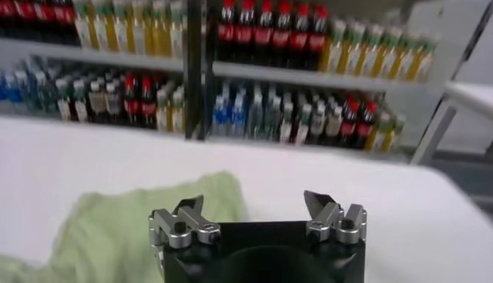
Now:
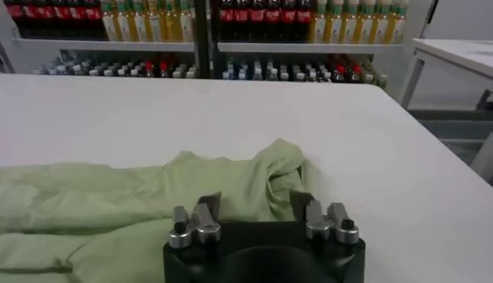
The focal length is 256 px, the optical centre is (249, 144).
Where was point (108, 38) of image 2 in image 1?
[81, 46]
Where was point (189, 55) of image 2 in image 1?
[177, 73]
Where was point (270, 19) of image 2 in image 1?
[277, 42]
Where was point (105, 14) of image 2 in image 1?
[79, 17]
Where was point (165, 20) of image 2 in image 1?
[151, 31]
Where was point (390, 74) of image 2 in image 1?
[408, 116]
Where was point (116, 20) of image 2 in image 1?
[92, 26]
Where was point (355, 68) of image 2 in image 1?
[370, 105]
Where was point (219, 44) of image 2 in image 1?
[214, 65]
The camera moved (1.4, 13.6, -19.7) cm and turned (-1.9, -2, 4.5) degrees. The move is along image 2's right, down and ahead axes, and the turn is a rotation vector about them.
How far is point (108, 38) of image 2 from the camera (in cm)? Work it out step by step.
Match in image 1: (81, 46)
Lens distortion: small
Corrected for the turn = (81, 46) rotated by (1.9, 2, -4.5) degrees = (84, 52)
Parallax in x = 84 − 108 = -24 px
Pixels from centre = 84 − 249 = -165 px
Depth = (focal length × move right − pixels from centre × move ahead) / parallax = (256 × 1.4 − (-165) × (-19.7)) / (-24) = (358.4 − 3250.5) / (-24) = -2892.1 / (-24) = 120.5 cm
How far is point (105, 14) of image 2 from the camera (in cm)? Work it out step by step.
Match in image 1: (79, 17)
Lens distortion: small
Corrected for the turn = (79, 17) rotated by (1.9, 2, -4.5) degrees = (79, 23)
Parallax in x = 79 − 105 = -26 px
Pixels from centre = 79 − 249 = -170 px
Depth = (focal length × move right − pixels from centre × move ahead) / parallax = (256 × 1.4 − (-170) × (-19.7)) / (-26) = (358.4 − 3349) / (-26) = -2990.6 / (-26) = 115.0 cm
